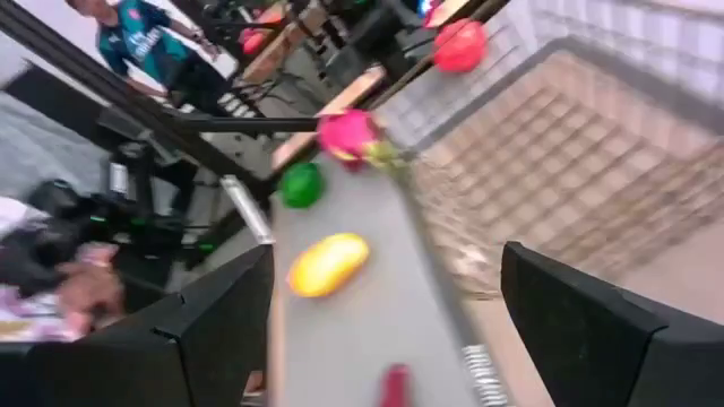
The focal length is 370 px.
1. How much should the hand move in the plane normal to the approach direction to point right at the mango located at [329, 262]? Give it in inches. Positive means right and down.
-1.8, 7.0
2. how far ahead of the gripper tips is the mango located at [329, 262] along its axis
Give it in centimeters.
30.8
